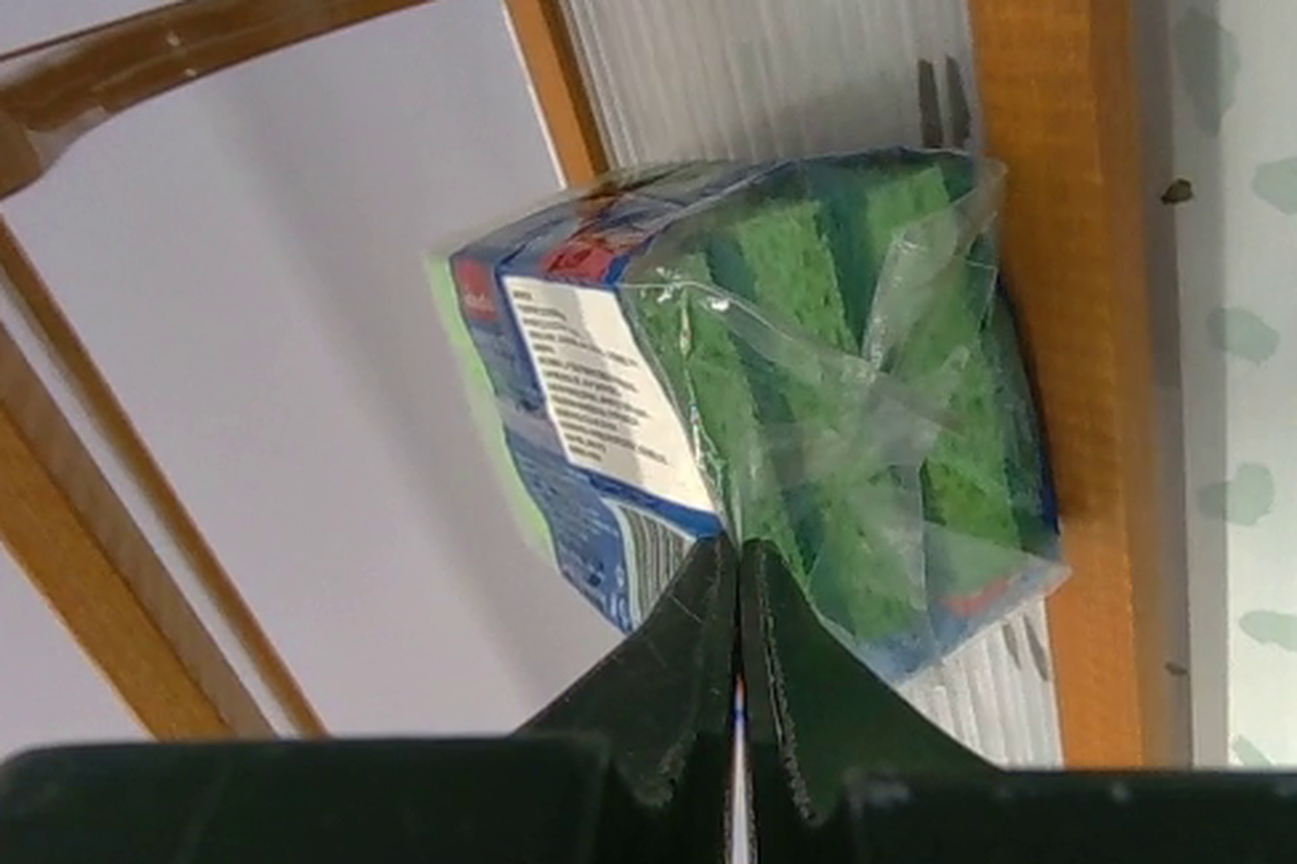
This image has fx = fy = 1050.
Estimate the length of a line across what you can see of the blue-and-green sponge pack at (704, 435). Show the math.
True size ≈ 9.2 cm
Edge pixels: (511, 466), (1028, 384)
Size in the image = sqrt((1028 - 511)^2 + (466 - 384)^2) = 523 px
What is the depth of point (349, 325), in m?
0.390
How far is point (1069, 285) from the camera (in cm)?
15.6
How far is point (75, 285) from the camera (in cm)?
33.3
